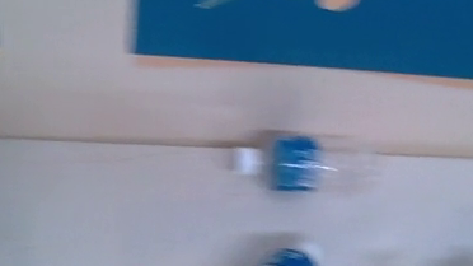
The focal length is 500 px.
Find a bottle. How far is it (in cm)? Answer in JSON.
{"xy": [291, 162], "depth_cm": 53.9}
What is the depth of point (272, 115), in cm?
58.6
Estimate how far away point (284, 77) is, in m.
0.542
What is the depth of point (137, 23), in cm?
46.3
